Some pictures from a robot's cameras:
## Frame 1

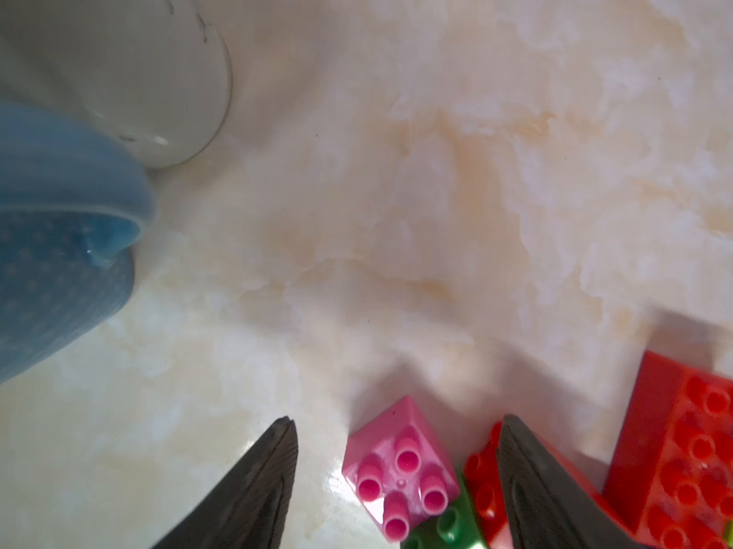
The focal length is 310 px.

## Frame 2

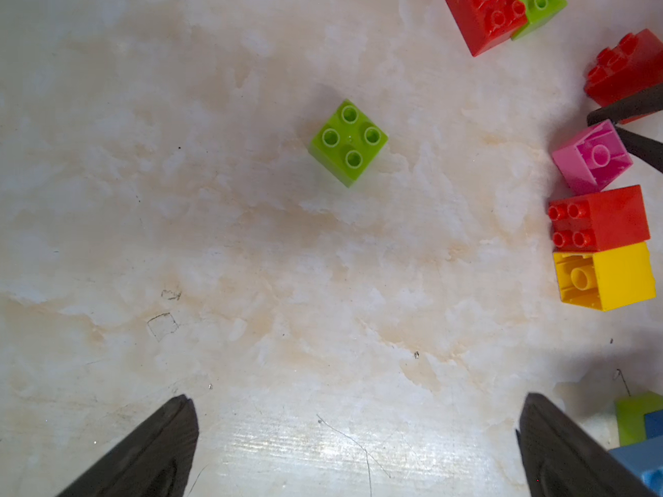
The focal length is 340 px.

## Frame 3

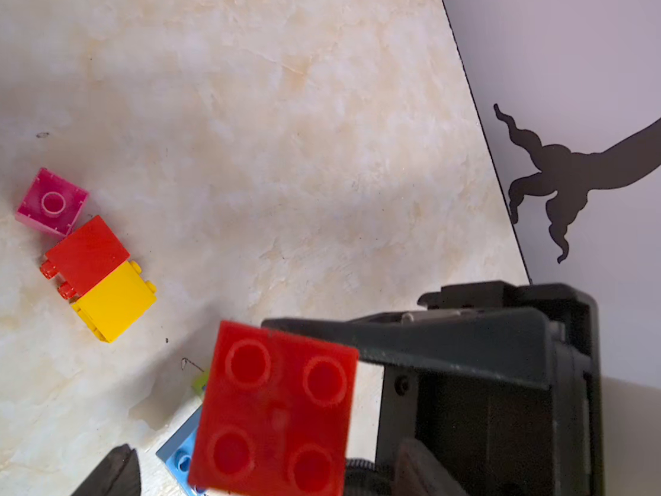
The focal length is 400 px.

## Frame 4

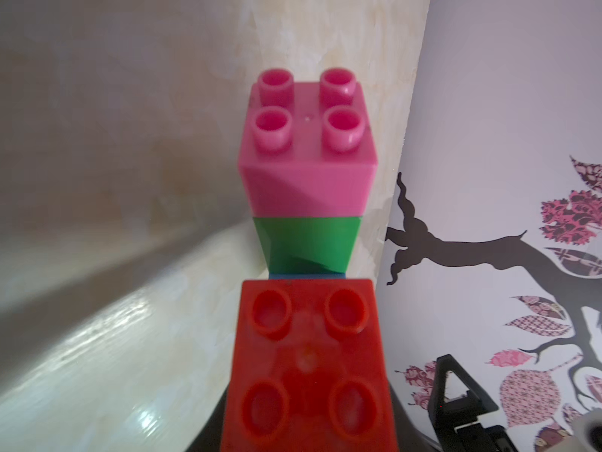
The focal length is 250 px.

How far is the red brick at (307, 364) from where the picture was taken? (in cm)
6.3 cm
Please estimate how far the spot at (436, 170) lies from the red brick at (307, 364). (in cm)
53.5 cm
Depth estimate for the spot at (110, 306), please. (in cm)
8.8 cm
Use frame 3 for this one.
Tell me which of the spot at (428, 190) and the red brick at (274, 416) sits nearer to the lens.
the red brick at (274, 416)
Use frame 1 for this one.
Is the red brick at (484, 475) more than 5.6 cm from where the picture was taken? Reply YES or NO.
YES
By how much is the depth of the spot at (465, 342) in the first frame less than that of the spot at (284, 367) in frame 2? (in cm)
7.3 cm
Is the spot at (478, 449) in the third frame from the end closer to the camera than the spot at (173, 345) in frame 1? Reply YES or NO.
NO
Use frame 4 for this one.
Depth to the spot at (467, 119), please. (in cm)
45.6 cm
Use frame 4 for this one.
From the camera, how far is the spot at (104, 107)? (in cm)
7.0 cm
